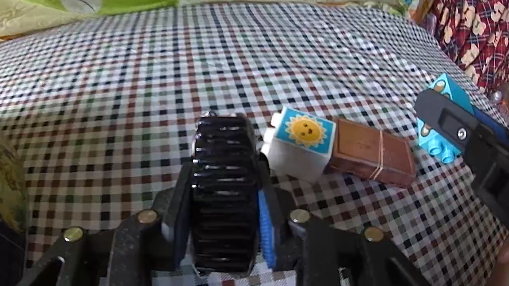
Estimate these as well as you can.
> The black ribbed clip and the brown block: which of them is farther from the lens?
the brown block
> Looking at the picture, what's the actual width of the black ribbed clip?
around 27 mm
